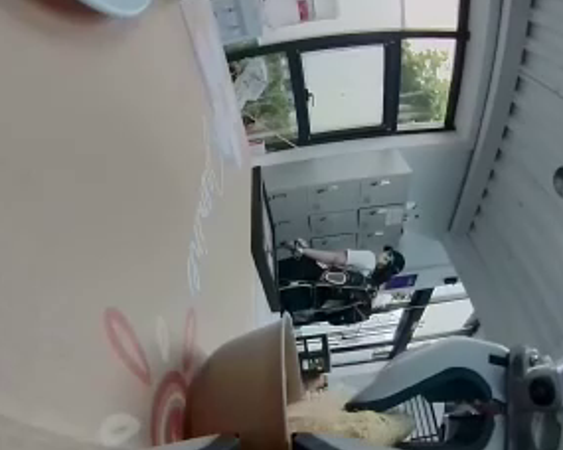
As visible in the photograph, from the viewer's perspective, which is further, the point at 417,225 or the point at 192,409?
the point at 417,225

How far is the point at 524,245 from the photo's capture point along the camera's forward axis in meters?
2.487

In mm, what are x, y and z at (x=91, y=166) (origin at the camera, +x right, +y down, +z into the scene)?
(-63, -22, 91)

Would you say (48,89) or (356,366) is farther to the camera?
(356,366)

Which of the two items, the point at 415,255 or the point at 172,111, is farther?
the point at 415,255

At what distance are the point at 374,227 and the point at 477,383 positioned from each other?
288.0 centimetres

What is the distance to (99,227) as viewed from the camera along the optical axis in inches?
3.52

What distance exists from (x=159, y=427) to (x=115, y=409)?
0.094 ft

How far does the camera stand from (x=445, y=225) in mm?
3615

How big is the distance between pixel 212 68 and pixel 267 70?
8.627 ft

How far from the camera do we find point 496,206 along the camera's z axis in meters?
2.920

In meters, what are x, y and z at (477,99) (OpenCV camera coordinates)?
(1.825, -1.248, 2.558)

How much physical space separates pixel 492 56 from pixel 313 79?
1.635 meters

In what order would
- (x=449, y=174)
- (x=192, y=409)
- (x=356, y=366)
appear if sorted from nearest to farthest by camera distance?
(x=192, y=409) → (x=449, y=174) → (x=356, y=366)

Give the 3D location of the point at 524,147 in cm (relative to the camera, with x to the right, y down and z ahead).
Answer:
(220.3, -80.5, 236.8)

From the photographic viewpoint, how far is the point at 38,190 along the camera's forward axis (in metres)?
0.065

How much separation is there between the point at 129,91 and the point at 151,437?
0.483 ft

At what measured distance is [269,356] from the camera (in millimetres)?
116

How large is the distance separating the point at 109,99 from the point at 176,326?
0.341ft

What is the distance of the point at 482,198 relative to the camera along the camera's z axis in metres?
3.169

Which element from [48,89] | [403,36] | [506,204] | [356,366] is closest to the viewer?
[48,89]

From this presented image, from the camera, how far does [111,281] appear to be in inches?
3.52

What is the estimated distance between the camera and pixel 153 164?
0.141 meters
